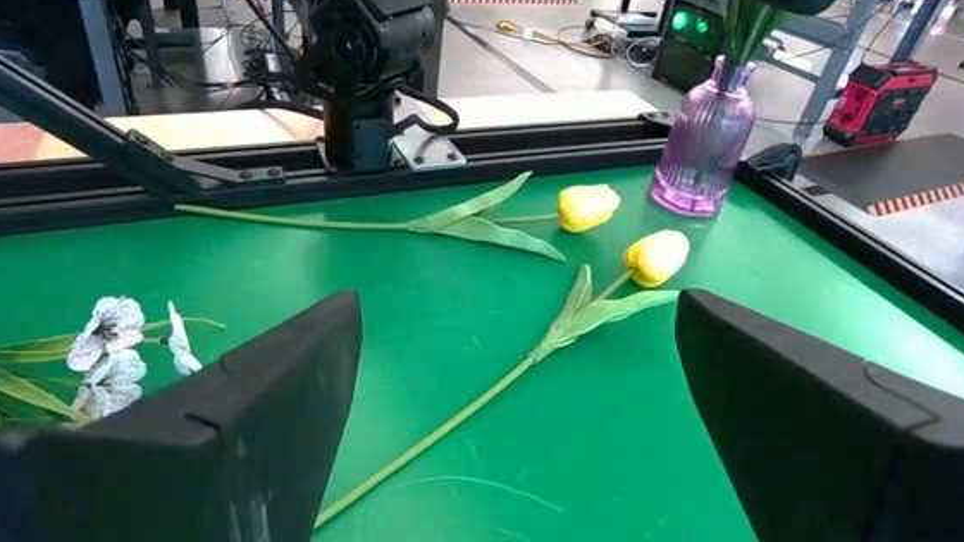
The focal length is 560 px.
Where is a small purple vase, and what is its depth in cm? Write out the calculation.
Pixel: (711, 129)
Opposite edges: (678, 212), (736, 66)
Apparent size = sqrt((736 - 678)**2 + (212 - 66)**2) = 157 px
Physical size ~ 12.9 cm
Distance = focal length * physical size / apparent size = 560 * 12.9 / 157 = 46.0 cm
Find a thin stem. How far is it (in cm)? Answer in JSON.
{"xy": [524, 367], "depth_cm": 32.3}
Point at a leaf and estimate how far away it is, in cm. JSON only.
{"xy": [429, 224], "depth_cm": 43.4}
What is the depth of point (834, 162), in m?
2.759
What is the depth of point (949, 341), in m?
0.389
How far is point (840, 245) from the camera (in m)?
0.472
